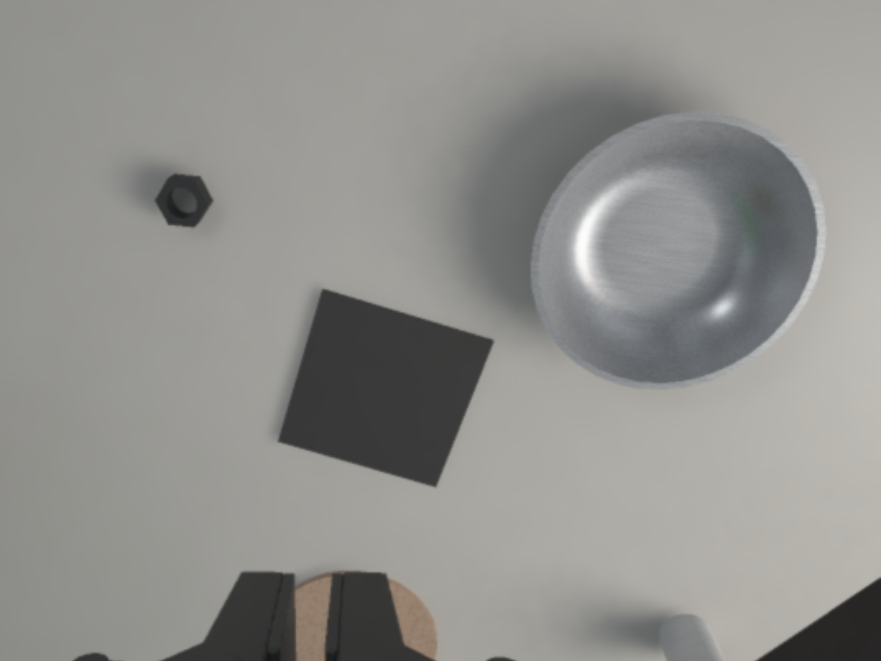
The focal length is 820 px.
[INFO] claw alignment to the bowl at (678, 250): Right 13.5cm; up 4.5cm
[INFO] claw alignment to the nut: Left 7.4cm; up 6.2cm
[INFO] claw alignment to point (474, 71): Right 4.8cm; up 11.4cm
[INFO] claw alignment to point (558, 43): Right 7.9cm; up 12.3cm
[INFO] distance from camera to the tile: 37.2cm
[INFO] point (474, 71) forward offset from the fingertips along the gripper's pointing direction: 21.8cm
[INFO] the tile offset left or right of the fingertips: Right 1.4cm
